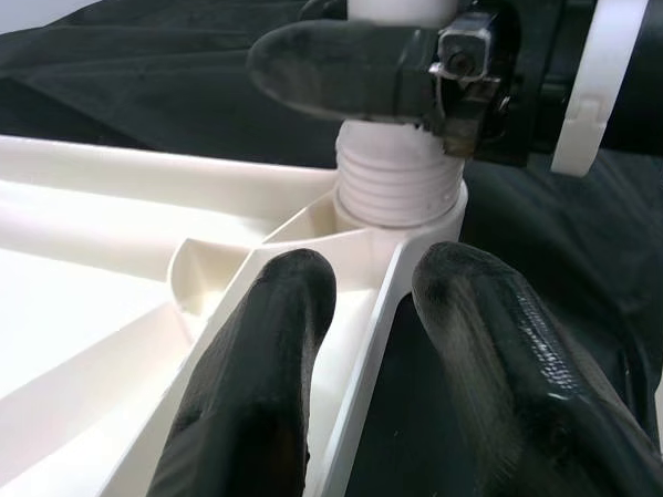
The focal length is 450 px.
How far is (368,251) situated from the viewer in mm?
176

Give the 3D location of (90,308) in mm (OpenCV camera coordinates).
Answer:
(-111, 27, 208)

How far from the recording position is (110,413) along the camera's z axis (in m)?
0.163

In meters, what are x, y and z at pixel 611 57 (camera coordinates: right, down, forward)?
(0.064, -0.044, 0.100)

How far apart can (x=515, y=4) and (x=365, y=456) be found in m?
0.145

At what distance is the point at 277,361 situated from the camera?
0.206ft

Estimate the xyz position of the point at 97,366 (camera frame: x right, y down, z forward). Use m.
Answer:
(-0.084, 0.042, 0.163)

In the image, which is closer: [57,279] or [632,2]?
[632,2]

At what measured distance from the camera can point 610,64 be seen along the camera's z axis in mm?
101

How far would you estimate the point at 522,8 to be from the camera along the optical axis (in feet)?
0.342

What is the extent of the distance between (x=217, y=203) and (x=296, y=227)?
59mm

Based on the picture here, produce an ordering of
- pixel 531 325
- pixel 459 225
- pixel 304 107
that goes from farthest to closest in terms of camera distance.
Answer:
1. pixel 459 225
2. pixel 304 107
3. pixel 531 325

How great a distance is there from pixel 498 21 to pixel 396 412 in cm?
13.4

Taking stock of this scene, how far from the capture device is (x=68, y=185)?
25.2 cm

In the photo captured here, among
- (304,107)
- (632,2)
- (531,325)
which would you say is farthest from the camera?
(304,107)

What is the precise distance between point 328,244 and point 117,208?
13.1 centimetres

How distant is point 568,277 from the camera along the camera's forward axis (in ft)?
0.701

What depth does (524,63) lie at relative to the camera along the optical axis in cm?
10.9

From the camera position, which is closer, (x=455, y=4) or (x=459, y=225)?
(x=455, y=4)

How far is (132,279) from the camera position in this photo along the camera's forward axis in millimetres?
220

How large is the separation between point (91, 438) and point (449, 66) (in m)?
0.164

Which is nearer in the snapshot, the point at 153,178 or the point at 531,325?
the point at 531,325
